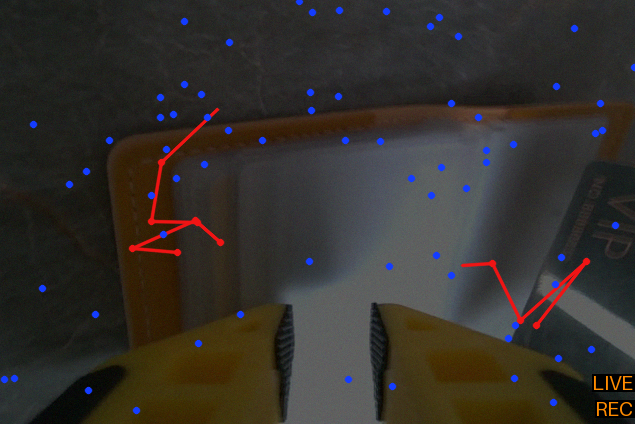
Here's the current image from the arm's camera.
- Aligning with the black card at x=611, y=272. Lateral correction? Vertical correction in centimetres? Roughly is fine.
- right: 7 centimetres, up: 0 centimetres
